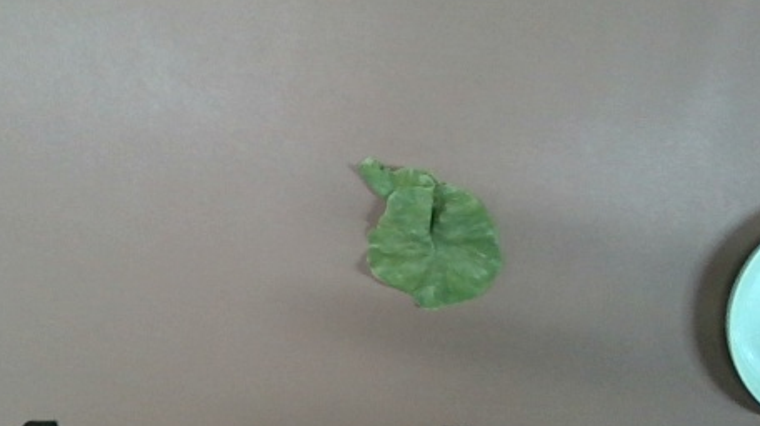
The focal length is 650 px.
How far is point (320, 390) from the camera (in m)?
0.575
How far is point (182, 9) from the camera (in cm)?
54.2
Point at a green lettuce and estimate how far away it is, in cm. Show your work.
Position in the image: (432, 242)
Edges: (427, 172), (438, 306)
Size in pixels = sqrt((438 - 427)^2 + (306 - 172)^2) = 134 px
Physical size ≈ 11.6 cm
Distance = focal length * physical size / size in pixels = 650 * 11.6 / 134 = 56.3 cm
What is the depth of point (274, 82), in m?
0.547
